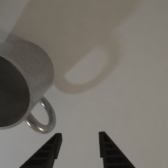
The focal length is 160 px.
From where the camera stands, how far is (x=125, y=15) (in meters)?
0.188

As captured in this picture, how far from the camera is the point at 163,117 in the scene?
0.231 metres

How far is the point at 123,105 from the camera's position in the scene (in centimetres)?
22.9

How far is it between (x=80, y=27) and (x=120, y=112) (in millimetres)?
132

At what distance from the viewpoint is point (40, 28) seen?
0.201m

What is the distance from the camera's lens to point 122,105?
0.229 m

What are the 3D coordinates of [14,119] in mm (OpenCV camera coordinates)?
(-74, 37, 172)

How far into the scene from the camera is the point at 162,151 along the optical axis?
0.252 metres

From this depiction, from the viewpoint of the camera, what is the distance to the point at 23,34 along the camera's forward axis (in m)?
0.205

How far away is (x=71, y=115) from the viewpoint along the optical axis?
24.0 centimetres

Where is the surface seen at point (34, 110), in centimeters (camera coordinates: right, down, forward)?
(-7.5, 3.9, 24.1)

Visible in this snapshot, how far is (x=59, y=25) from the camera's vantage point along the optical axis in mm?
198

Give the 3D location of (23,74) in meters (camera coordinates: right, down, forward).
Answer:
(-0.052, -0.009, 0.140)
